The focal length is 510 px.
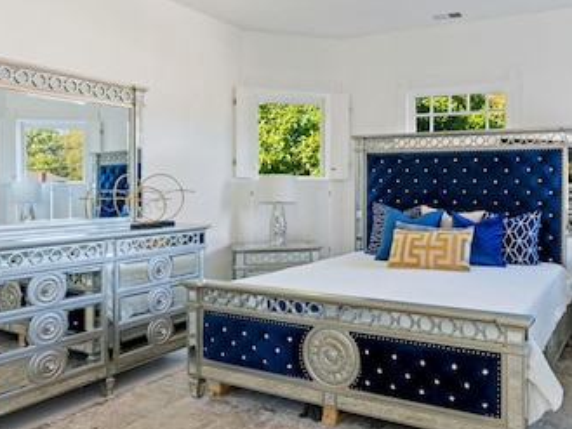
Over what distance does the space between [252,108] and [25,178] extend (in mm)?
2146

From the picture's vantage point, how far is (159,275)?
12.1 feet

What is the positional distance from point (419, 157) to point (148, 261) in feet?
7.91

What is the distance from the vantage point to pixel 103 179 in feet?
12.6

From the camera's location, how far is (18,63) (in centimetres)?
334

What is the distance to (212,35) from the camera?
4.71m

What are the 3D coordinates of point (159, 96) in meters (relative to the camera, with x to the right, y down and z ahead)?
(-0.98, -0.95, 4.29)

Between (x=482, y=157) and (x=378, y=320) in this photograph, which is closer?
(x=378, y=320)

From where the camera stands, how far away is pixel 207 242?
4705mm

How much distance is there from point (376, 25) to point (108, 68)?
228 centimetres

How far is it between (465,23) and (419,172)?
141 centimetres

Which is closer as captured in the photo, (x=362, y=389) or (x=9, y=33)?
(x=362, y=389)

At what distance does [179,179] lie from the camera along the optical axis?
14.7 feet

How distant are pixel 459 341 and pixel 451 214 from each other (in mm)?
1966

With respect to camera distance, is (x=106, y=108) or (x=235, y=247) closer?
(x=106, y=108)

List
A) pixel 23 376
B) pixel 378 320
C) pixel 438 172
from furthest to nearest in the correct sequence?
1. pixel 438 172
2. pixel 23 376
3. pixel 378 320

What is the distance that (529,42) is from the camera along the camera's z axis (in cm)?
408

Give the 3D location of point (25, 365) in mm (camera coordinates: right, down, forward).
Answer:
(-1332, 788, 2973)

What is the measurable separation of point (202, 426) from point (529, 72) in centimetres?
367

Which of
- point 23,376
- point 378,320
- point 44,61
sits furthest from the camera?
point 44,61

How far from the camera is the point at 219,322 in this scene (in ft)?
10.2

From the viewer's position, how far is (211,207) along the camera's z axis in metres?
4.75

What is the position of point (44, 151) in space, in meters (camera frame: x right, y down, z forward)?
(-1.48, -0.40, 3.51)
